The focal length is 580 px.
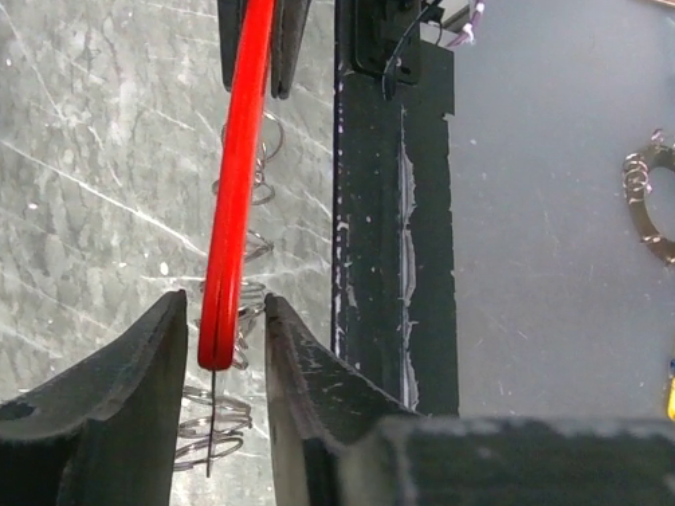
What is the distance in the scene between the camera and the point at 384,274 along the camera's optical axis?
48.3 cm

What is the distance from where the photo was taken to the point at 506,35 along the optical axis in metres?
0.614

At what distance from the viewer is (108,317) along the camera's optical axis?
362mm

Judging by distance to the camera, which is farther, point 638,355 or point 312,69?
point 638,355

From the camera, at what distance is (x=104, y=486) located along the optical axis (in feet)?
0.206

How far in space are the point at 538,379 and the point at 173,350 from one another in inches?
19.36

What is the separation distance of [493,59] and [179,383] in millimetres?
553

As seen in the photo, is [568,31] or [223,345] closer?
[223,345]

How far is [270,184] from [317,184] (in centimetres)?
4.2

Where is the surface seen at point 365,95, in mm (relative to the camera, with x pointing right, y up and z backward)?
(23, 135, -503)

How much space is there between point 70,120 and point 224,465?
0.257 metres

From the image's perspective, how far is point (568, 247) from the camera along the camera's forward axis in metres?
0.604

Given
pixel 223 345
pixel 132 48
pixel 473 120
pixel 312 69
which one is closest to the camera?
pixel 223 345

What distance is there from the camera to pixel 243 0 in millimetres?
135

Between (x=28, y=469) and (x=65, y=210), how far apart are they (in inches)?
13.92

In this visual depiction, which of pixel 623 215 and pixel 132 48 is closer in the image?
pixel 132 48

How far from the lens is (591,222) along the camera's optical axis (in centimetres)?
63.1

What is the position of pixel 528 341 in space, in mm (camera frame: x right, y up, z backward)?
(168, -79, -554)

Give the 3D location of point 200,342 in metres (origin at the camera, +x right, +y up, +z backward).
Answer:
(-0.026, -0.017, -0.106)

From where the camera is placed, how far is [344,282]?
1.518ft

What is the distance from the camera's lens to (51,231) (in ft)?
1.150

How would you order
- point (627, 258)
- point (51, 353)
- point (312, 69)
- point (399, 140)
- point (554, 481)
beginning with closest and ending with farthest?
point (554, 481) < point (51, 353) < point (312, 69) < point (399, 140) < point (627, 258)
